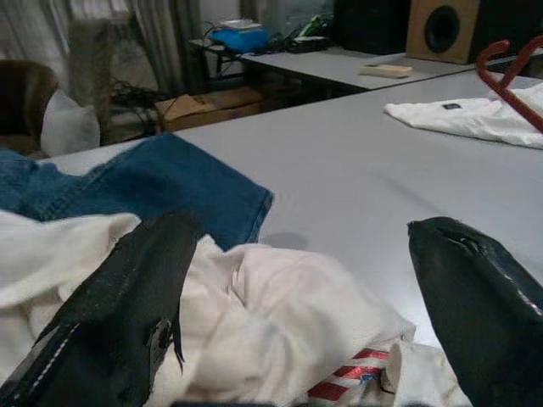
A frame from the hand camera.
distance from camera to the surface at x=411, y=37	39.5in.
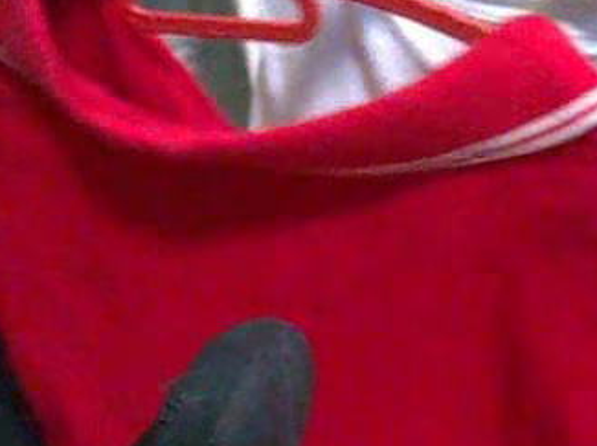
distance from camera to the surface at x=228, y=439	2.8in.
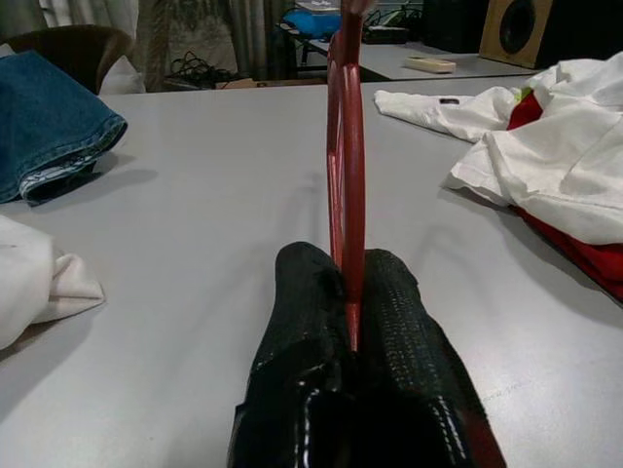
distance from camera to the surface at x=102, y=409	6.4in.
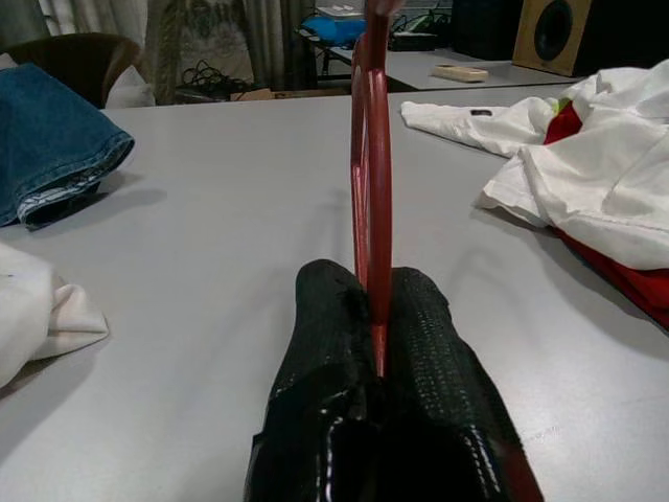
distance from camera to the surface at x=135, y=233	12.3in.
